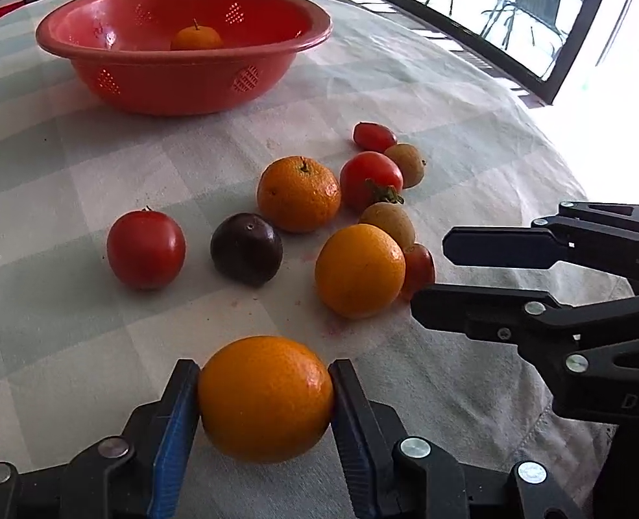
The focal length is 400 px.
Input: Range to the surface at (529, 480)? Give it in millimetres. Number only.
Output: 65
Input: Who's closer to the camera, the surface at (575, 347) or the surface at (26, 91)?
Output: surface at (575, 347)
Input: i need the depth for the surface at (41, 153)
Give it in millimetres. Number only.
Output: 183
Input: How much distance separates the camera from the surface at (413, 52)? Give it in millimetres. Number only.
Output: 394
